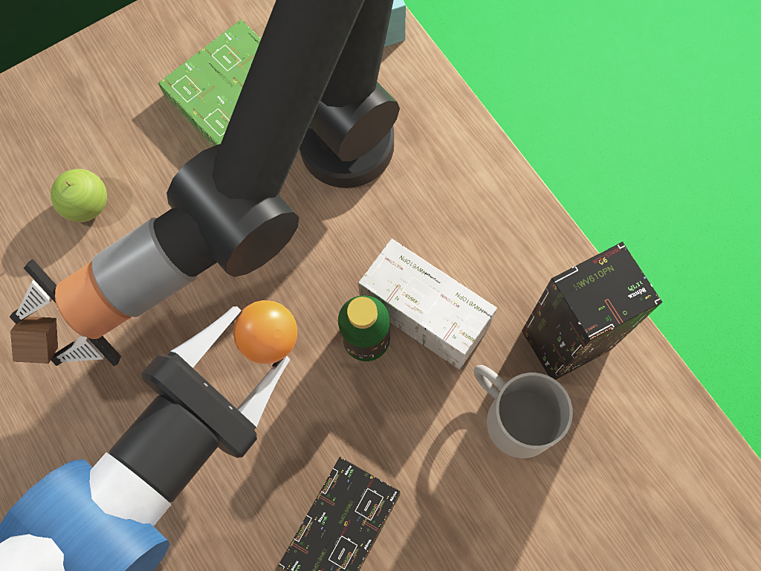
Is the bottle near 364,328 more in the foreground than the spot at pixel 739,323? yes
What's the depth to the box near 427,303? approx. 86.9 centimeters
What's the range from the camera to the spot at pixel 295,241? approx. 97.4 centimeters
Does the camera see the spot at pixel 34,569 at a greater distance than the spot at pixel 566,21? no
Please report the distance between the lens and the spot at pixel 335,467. approx. 82.2 centimeters
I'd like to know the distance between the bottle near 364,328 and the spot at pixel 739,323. approx. 122.3 centimeters
